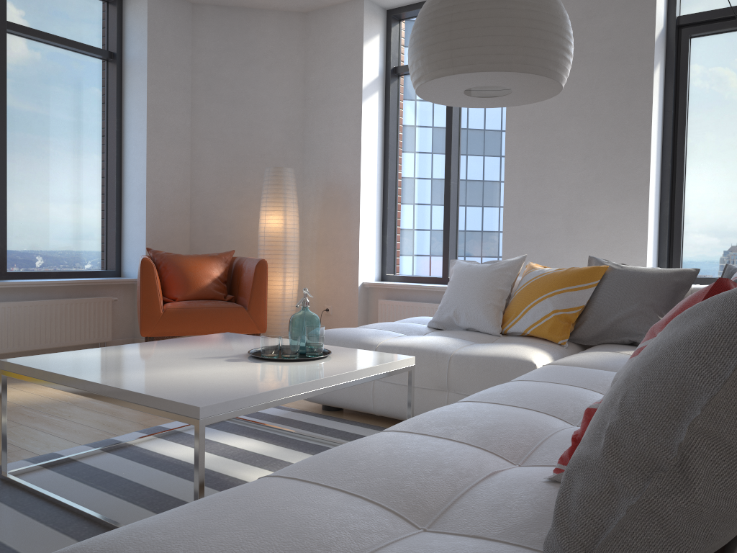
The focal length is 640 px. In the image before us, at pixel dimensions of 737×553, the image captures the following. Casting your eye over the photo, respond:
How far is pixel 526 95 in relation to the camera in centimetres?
241

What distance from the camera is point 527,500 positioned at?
43.7 inches

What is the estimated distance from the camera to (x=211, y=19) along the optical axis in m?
5.60

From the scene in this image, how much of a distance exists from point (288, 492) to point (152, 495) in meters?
1.27

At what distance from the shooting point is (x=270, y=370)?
7.21 feet

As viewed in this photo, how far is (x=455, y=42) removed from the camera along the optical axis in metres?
2.12

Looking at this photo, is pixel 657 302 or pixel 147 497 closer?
pixel 147 497

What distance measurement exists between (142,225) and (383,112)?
2.29 metres

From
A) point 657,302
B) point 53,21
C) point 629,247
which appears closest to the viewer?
point 657,302

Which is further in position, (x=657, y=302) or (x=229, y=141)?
(x=229, y=141)

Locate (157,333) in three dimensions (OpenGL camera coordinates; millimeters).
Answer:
(-1429, -383, -4332)

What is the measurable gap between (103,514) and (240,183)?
402cm

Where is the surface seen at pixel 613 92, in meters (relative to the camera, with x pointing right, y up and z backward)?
(1.62, 1.22, -4.22)

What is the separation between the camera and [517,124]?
4.61 m

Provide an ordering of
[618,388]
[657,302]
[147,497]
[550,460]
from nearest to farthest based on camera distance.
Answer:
[618,388], [550,460], [147,497], [657,302]

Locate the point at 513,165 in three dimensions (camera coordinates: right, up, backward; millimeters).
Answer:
(1052, 802, -4631)

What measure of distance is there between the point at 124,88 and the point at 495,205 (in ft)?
10.7

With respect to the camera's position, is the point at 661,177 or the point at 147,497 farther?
the point at 661,177

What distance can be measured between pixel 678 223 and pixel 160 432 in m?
3.59

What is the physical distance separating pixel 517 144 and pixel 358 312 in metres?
1.92

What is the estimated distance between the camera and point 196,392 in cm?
184

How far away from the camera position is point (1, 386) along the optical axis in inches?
90.2

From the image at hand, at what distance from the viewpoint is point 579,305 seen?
10.5 ft
